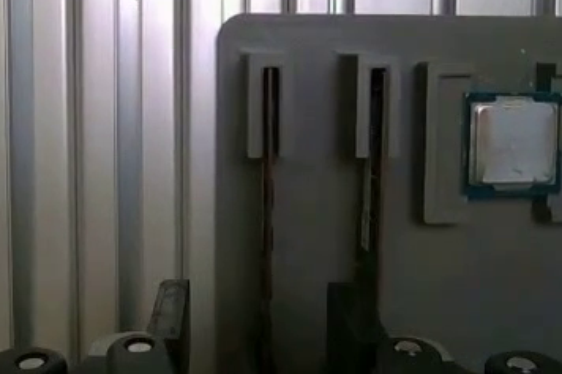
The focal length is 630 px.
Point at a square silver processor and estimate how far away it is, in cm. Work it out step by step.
Pixel: (515, 130)
Edges: (513, 97), (513, 187)
Span in pixels = 187 - 97 = 90 px
True span ≈ 3.2 cm
Distance = focal length × true span / span in pixels = 630 × 3.2 / 90 = 22.4 cm
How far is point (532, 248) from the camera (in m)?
0.24
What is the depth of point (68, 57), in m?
0.23
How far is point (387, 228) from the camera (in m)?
0.23
